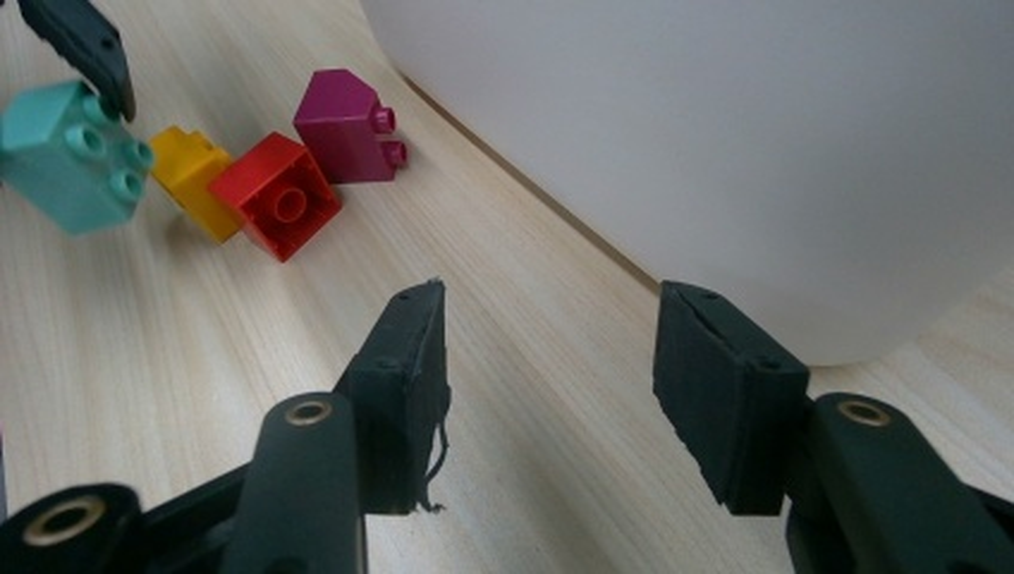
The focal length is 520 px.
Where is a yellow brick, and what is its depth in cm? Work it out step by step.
Pixel: (199, 180)
Edge pixels: (175, 202), (229, 155)
Size in pixels = sqrt((229 - 175)**2 + (202 - 155)**2) = 72 px
True size ~ 2.5 cm
Depth = focal length * true size / size in pixels = 520 * 2.5 / 72 = 18.1 cm
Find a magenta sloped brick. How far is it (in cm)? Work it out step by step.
Pixel: (347, 125)
Edge pixels: (313, 73), (382, 180)
Size in pixels = sqrt((382 - 313)**2 + (180 - 73)**2) = 127 px
True size ~ 4.7 cm
Depth = focal length * true size / size in pixels = 520 * 4.7 / 127 = 19.2 cm
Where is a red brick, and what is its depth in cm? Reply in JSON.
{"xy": [281, 194], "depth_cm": 17.9}
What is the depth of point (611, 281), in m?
0.17
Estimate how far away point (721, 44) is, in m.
0.09
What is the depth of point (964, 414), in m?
0.14
